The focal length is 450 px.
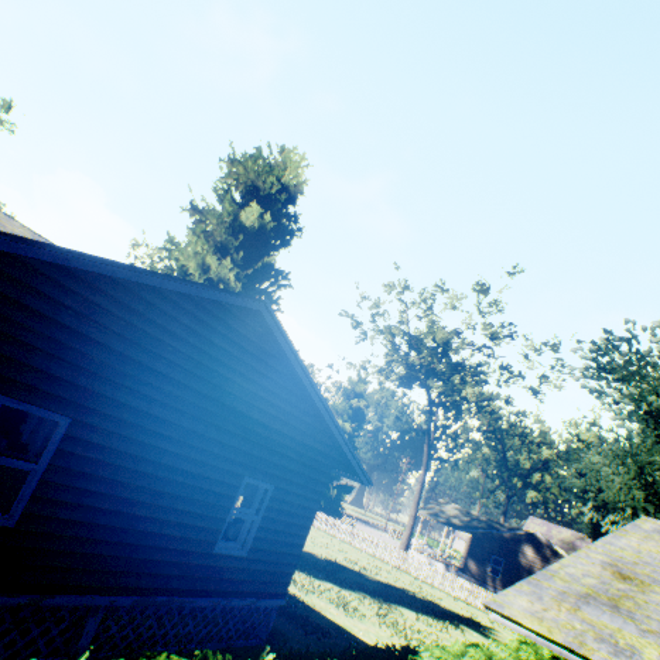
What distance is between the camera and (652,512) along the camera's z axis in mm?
38968

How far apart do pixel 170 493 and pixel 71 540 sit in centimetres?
170

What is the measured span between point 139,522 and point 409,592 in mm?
23276

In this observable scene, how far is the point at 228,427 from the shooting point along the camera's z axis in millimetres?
8910

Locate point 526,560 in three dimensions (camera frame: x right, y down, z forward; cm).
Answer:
(1650, 1955, 3794)

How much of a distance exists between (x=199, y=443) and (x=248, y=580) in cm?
381

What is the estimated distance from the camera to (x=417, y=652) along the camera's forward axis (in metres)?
8.90

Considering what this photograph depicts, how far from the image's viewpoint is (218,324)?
8439 millimetres

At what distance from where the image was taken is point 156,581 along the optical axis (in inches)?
313

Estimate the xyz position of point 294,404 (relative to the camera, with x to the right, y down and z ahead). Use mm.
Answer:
(-855, 1760, 10447)

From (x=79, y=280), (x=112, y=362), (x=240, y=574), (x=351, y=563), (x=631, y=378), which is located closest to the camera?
(x=79, y=280)

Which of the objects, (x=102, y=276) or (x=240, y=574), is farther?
(x=240, y=574)

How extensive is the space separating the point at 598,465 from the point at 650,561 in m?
41.8

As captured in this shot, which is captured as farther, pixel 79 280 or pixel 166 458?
pixel 166 458

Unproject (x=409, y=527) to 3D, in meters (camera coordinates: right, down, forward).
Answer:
(6.29, 16.07, 36.17)

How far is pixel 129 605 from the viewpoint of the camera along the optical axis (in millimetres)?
7653

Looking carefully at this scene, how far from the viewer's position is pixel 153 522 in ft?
25.5

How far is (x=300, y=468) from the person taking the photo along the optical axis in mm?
10888

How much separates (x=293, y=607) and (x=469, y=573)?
1223 inches

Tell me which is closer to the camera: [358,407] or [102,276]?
[102,276]

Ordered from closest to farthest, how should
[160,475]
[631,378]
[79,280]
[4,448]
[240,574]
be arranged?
[79,280]
[160,475]
[240,574]
[4,448]
[631,378]

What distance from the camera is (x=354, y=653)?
729 cm

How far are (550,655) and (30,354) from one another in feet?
56.5
